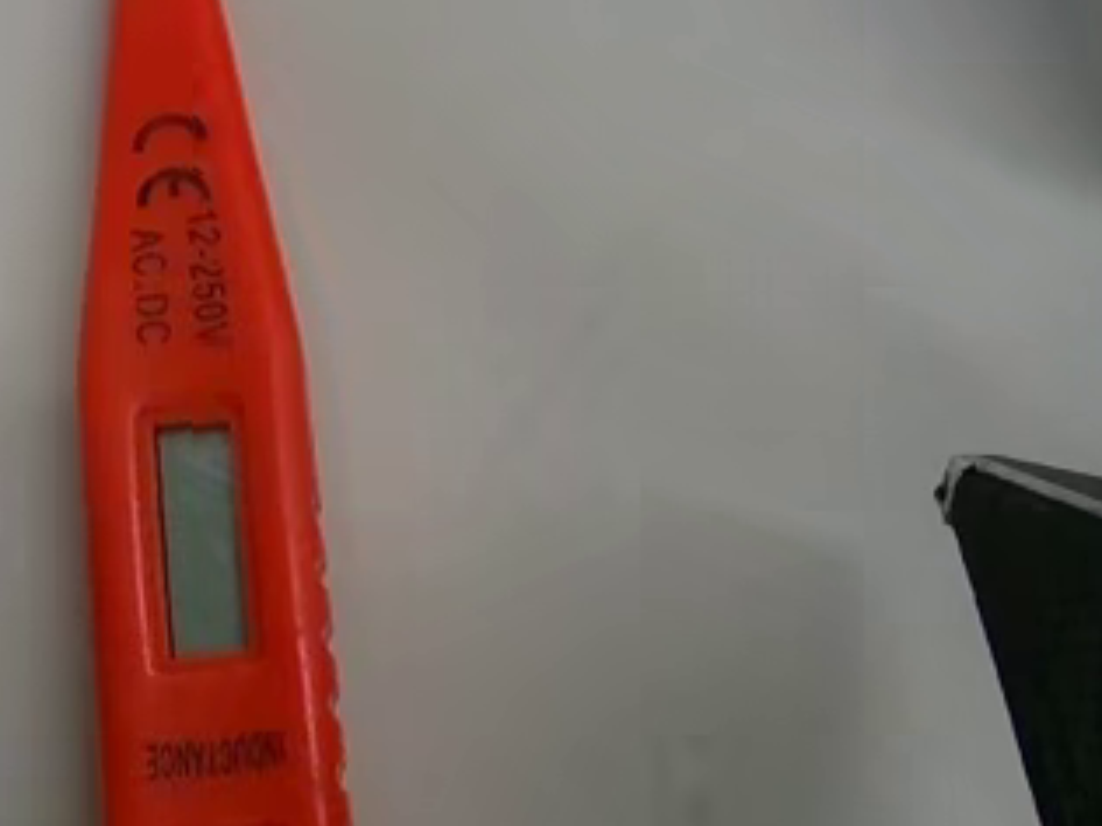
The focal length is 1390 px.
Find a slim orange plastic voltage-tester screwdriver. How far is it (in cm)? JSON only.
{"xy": [218, 628], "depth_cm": 10.0}
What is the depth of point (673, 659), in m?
0.106
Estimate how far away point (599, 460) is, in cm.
10.9
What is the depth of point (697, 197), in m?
0.116
